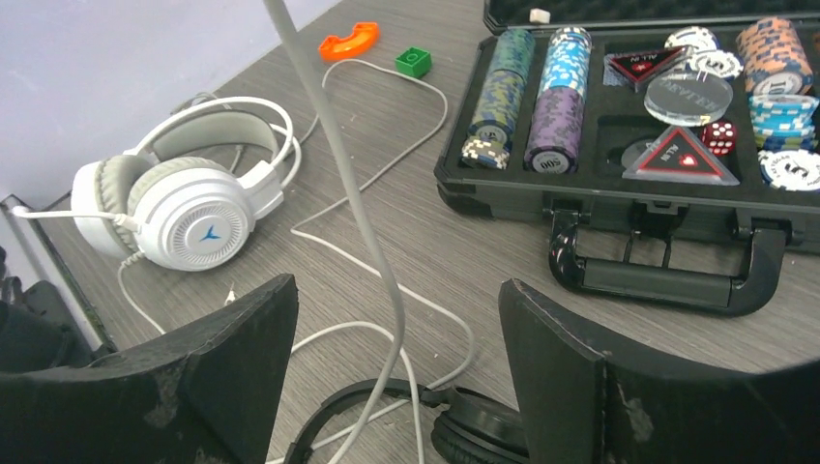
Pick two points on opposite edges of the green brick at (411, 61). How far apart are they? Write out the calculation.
True size ≈ 4.2 cm
Edge pixels: (398, 57), (430, 67)
Size in the image = √((430 - 398)² + (67 - 57)²) = 34 px
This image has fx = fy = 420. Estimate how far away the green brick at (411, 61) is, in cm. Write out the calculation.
Distance = focal length × true size / size in the image = 420 × 4.2 / 34 = 51.9 cm
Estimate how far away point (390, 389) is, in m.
0.268
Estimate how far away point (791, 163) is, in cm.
27.8
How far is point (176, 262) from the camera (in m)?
0.353
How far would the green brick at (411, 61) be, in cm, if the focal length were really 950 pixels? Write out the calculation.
Distance = focal length × true size / size in the image = 950 × 4.2 / 34 = 117.4 cm
